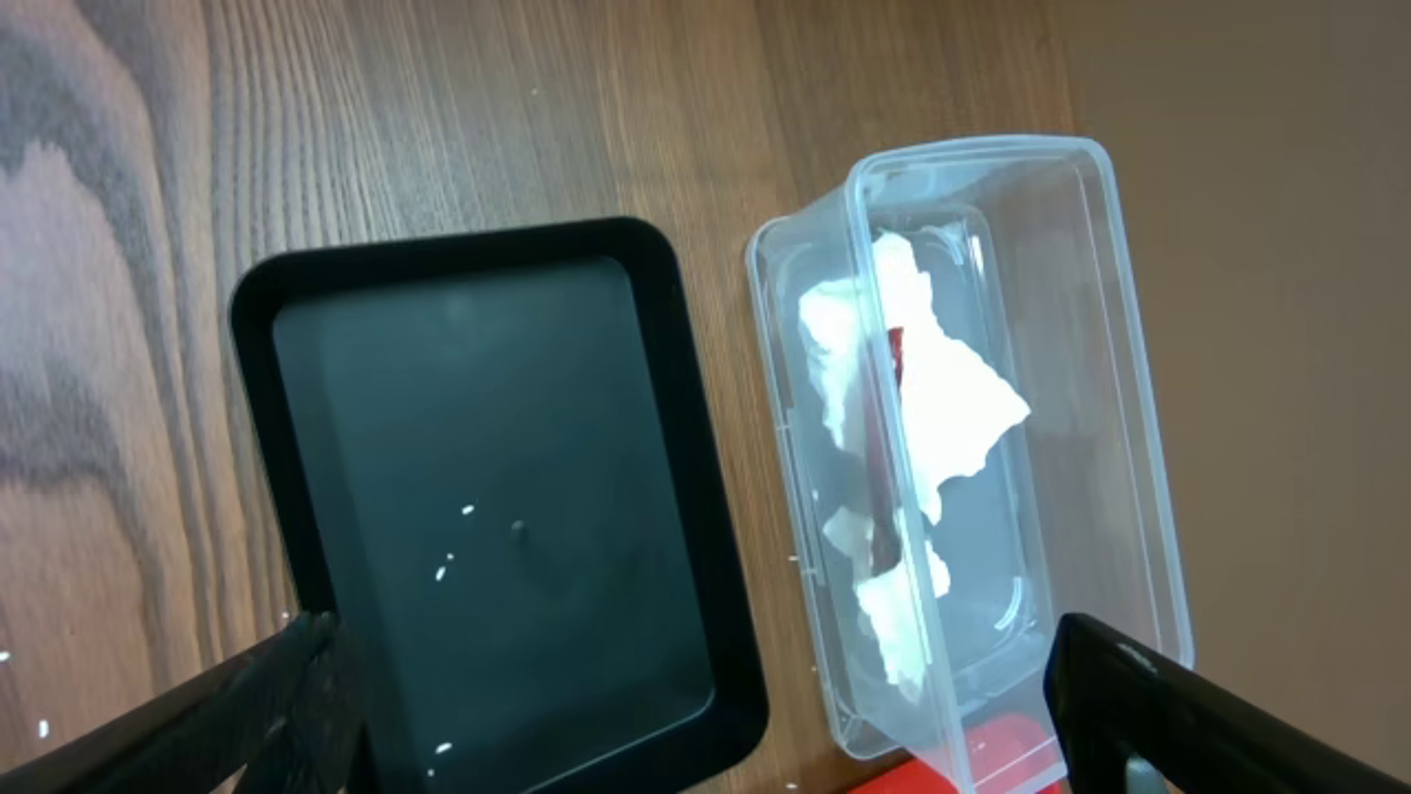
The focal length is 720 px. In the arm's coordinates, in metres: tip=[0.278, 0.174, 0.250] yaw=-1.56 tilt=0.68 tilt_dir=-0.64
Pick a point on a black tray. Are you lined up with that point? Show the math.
Black tray: at (472, 373)
Spot straight below the gripper: (449, 505)
Gap right in the picture ≈ 0.008 m
Gap up in the picture ≈ 0.062 m
Picture right, in the arm's axes = (cos(yaw), sin(yaw)) = (cos(-1.56), sin(-1.56)) = (0.011, -1.000)
Picture up, in the arm's axes = (-sin(yaw), cos(yaw)) = (1.000, 0.011)
Move = gap right * picture right + gap up * picture up = 0.008 * (0.011, -1.000) + 0.062 * (1.000, 0.011) = (0.062, -0.007) m
Goal = tip + move = (0.278, 0.174) + (0.062, -0.007) = (0.340, 0.167) m
Distance to move = sqrt(0.062^2 + (-0.007)^2) = 0.062 m
Lined up (within 0.02 m)? 0.062 >= 0.02, so no
